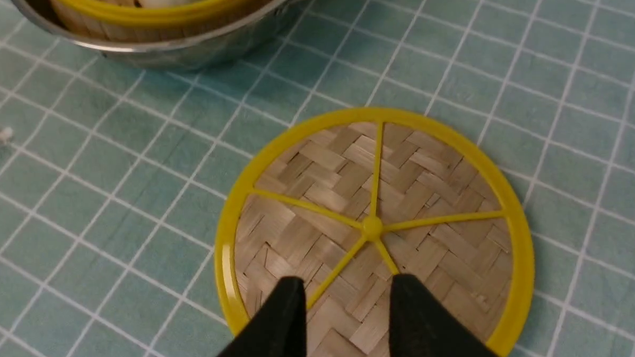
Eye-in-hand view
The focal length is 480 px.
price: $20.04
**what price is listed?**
it's $20.04

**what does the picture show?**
a dark two-pronged gripper is over a round, yellow-edged woven piece on a green surface with pale lines, with part of a metal bowl at the top left.

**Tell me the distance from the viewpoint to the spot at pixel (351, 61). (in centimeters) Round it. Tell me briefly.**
Estimated at 36 cm.

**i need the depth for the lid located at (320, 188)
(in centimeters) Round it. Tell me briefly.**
Estimated at 30 cm.

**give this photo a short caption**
a round woven disc with a yellow rim and spokes lies near a shiny metal bowl.

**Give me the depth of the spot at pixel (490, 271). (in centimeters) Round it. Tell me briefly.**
The camera is 29 cm from the spot at pixel (490, 271).

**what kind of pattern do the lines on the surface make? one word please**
grid

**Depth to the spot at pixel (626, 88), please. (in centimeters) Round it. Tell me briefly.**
About 34 cm from the camera.

